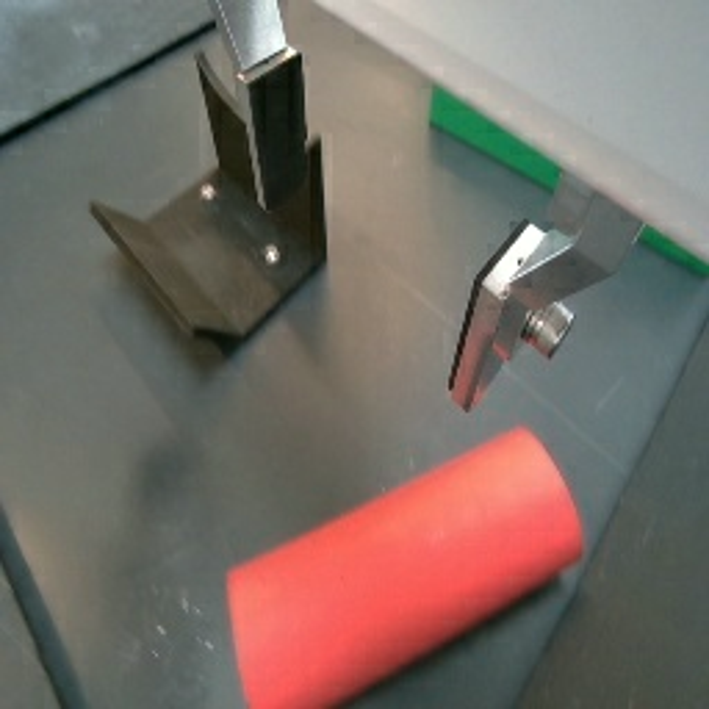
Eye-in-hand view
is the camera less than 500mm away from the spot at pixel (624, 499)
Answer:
yes
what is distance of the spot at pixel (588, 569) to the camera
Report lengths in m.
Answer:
0.202m
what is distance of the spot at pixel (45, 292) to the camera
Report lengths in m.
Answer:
0.303m
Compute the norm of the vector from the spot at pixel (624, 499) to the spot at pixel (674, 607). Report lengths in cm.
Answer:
5.3cm
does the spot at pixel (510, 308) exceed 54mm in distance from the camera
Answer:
yes
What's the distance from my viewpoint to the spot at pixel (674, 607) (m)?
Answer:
0.168m
